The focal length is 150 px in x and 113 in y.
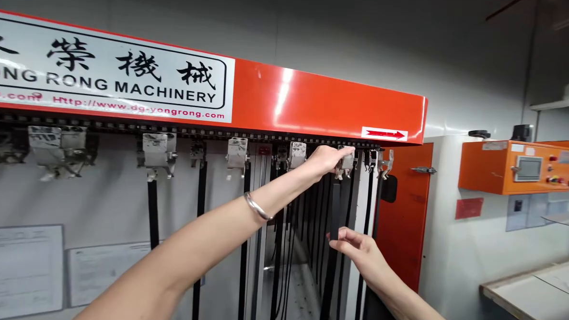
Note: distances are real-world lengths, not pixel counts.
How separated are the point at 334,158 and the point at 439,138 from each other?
3.026 feet

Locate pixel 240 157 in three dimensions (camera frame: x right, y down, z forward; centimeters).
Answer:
(-6.8, -0.5, 26.6)

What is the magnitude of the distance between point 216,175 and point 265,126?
0.347 meters

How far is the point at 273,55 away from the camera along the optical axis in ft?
4.798

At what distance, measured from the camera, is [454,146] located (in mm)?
675

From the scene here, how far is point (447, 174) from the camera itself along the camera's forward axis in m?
0.692

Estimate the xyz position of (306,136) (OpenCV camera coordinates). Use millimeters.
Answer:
(46, -63, 309)

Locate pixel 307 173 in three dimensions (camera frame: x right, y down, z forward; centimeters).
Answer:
(3.5, 2.6, 22.5)

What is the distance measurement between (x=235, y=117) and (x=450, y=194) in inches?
43.89

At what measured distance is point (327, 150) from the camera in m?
0.266

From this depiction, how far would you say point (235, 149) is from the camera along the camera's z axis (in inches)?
10.29

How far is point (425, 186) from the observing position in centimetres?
79.4

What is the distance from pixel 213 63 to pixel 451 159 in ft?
3.633

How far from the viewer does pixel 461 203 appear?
26.60 inches

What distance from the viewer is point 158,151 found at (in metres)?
0.255

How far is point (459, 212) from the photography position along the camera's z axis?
68.5 centimetres

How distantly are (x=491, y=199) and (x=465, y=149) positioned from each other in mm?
453
